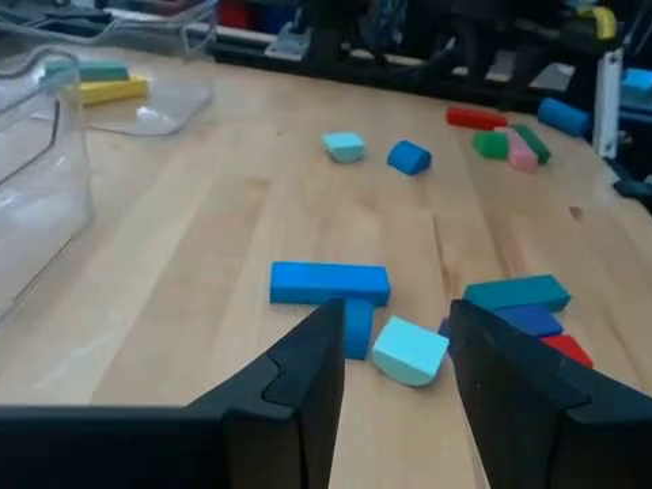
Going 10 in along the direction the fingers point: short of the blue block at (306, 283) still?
No
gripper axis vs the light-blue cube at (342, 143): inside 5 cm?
Yes
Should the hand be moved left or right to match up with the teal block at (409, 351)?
Right, no doubt.
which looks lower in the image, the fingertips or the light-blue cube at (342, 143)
The fingertips are lower in the image.
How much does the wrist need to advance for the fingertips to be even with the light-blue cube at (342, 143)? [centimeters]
I'd say 34.0 cm.
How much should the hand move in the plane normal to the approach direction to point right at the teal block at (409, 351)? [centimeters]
The gripper should go 1.8 cm to the right and 7.7 cm down.
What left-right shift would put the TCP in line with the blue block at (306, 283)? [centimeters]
That's 4.2 cm to the left.
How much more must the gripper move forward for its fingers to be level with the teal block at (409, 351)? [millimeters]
Approximately 108 mm.
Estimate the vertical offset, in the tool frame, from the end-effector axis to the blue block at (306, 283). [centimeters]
Move the gripper 5.7 cm down.
